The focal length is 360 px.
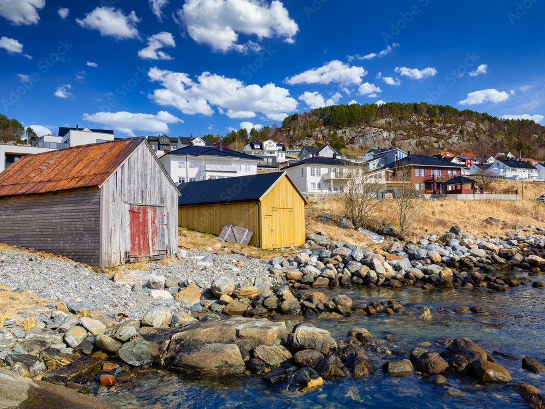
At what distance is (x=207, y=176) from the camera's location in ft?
155

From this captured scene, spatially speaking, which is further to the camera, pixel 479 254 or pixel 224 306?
pixel 479 254

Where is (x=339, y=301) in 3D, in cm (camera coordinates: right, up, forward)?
(229, -332, 1219)

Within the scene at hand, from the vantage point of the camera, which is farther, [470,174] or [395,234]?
[470,174]

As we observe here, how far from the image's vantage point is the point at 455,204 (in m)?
38.0

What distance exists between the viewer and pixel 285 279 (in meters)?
16.8

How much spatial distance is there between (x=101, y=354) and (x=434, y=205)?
36497 mm

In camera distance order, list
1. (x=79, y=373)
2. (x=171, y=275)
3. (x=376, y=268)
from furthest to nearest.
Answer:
1. (x=376, y=268)
2. (x=171, y=275)
3. (x=79, y=373)

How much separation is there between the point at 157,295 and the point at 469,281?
44.1 feet

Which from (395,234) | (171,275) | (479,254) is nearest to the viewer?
(171,275)

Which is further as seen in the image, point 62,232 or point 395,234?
point 395,234

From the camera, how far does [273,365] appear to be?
25.2 feet

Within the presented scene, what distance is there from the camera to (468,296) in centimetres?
1390

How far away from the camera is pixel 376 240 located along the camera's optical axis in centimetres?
2665

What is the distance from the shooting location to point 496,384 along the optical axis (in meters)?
6.65

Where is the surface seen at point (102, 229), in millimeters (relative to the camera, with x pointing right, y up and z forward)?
(-6601, -974, 13868)

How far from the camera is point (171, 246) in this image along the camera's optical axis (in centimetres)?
1700

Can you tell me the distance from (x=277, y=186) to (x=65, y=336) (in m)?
15.4

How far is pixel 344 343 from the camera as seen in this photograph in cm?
880

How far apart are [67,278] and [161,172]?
6.38 meters

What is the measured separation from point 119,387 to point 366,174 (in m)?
26.2

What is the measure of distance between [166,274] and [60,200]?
17.8 feet

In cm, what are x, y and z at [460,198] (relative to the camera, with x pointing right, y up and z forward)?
(2337, 68, 4403)
